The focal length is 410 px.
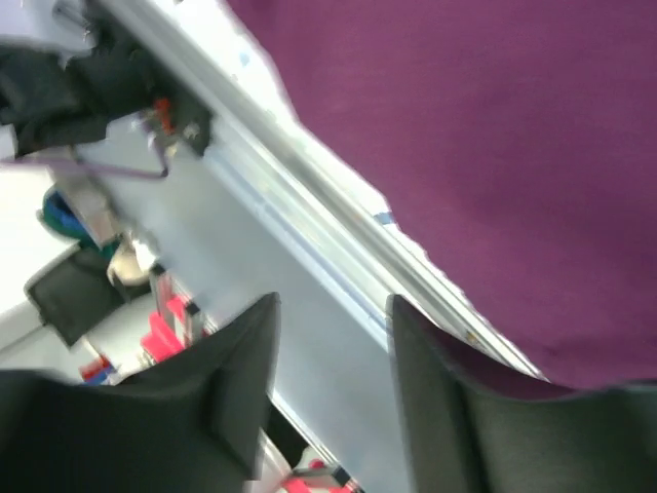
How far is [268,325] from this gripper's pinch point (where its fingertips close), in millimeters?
37

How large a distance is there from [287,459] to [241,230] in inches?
31.09

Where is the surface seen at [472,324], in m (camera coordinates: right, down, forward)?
(0.103, 0.054, 0.304)

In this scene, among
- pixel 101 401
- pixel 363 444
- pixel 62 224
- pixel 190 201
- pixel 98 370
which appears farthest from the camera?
pixel 98 370

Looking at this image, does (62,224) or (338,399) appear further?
(62,224)

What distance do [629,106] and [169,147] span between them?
1.557 feet

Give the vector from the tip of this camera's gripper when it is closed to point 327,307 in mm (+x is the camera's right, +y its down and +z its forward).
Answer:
(-8, 41, 288)

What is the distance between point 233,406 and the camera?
0.08 m

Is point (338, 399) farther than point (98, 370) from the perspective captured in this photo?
No

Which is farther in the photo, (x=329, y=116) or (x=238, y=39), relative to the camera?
(x=238, y=39)

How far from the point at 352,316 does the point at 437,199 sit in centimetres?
24.4

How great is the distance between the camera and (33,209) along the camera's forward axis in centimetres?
206.3

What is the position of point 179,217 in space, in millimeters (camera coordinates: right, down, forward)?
(-233, -53, 596)

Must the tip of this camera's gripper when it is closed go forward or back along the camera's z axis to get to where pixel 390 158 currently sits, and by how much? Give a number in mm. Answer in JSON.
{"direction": "forward", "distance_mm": 43}

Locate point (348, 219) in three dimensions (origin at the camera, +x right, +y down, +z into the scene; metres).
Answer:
(0.010, -0.028, 0.337)

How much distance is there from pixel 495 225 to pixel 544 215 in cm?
2.1

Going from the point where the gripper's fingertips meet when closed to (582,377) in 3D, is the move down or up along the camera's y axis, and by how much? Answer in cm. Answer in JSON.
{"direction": "down", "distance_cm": 3.8}

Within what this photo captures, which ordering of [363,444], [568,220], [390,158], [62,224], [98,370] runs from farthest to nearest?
[98,370]
[62,224]
[363,444]
[390,158]
[568,220]

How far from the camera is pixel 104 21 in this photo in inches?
16.41

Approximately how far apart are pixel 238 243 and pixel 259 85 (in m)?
0.23

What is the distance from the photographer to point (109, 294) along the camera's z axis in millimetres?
2124

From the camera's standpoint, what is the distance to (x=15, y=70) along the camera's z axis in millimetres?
318

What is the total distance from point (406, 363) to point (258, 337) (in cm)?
4.0

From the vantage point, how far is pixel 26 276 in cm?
204.2

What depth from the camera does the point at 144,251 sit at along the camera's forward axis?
0.82 metres

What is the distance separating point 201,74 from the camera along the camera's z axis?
36.5 cm

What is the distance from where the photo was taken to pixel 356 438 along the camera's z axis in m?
0.60
